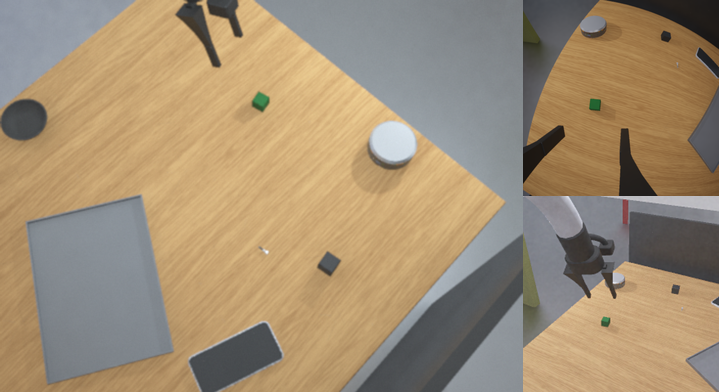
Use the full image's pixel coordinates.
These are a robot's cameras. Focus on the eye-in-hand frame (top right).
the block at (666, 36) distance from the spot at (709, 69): 22.0cm
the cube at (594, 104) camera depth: 25.8cm
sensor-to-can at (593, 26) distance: 29.7cm
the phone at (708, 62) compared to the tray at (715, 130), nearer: the tray
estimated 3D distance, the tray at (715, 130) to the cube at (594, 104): 40.7cm
